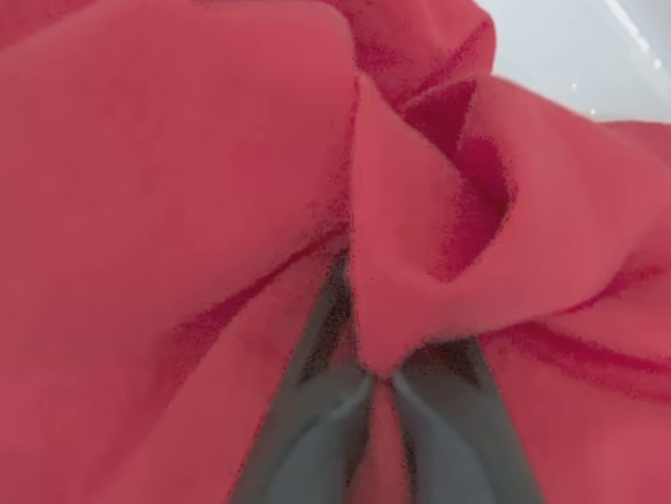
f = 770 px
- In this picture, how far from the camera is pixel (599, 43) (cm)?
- ~19.6 centimeters
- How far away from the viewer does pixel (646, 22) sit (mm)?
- ~194 millimeters
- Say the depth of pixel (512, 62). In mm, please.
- ~194 millimeters
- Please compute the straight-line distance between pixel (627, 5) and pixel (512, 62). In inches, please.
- ~1.4 inches
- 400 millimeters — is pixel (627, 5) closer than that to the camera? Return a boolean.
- True
